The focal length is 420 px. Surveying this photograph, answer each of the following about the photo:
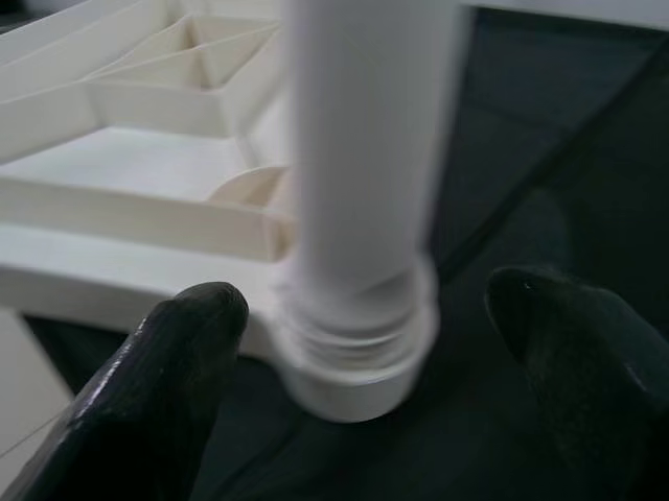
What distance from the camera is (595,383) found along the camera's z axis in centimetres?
6.4

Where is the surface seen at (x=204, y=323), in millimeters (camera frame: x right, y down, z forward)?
(-23, 14, 74)

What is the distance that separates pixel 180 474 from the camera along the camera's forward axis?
0.213 feet

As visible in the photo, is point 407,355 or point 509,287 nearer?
point 509,287

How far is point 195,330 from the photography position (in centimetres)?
7.1

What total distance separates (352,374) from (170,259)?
94 millimetres

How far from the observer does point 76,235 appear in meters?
0.186

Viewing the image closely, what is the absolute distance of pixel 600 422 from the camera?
0.062m

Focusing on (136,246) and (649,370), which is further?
(136,246)

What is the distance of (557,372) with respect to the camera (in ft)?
0.245

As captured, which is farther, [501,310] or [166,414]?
[501,310]

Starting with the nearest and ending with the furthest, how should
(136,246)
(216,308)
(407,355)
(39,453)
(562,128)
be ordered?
(39,453) → (216,308) → (407,355) → (136,246) → (562,128)

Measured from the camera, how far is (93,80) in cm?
28.5

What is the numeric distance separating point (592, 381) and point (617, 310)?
0.045ft

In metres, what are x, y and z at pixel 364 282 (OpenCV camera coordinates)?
(0.007, 0.009, 0.107)

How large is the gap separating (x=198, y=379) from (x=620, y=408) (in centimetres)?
6.3

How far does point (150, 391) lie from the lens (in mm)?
58

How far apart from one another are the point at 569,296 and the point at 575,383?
1.6 centimetres

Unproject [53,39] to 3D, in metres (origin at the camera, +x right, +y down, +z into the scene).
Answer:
(-0.221, -0.162, 0.331)

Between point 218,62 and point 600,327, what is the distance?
31.1 cm

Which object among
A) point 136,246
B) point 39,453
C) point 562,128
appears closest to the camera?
point 39,453

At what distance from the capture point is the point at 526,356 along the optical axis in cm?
8.5

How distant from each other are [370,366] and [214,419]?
57 millimetres
